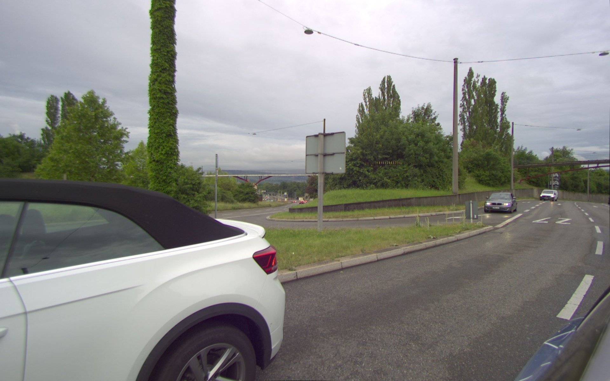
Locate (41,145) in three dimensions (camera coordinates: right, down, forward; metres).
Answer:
(-65.38, -9.96, 79.47)

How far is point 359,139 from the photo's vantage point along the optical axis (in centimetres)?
3294

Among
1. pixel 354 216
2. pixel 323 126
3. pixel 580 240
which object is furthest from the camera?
pixel 323 126

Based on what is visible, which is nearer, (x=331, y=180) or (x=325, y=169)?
(x=325, y=169)

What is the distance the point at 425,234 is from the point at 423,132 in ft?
76.6

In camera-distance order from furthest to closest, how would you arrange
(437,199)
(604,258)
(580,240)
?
(437,199), (580,240), (604,258)

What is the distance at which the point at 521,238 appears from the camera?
33.6ft

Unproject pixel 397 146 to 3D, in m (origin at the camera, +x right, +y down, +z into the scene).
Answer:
(9.74, -3.94, 31.74)

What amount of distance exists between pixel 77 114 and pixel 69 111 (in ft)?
3.83

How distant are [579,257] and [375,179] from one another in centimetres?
2356

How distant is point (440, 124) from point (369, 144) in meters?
7.77

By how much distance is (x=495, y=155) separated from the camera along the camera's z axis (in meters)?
42.7

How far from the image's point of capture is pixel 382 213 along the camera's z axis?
21.0 metres

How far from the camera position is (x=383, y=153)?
3204cm

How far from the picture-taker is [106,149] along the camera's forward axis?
27222 mm

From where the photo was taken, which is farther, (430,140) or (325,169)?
(430,140)

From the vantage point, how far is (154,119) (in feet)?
41.1

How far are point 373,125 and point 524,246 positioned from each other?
2525 cm

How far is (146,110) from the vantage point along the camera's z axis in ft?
41.6

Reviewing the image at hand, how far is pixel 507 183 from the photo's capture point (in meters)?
53.8

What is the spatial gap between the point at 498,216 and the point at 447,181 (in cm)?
1189

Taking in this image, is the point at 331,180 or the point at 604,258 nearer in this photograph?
the point at 604,258

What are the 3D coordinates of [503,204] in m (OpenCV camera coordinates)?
(14.04, 1.18, 21.89)
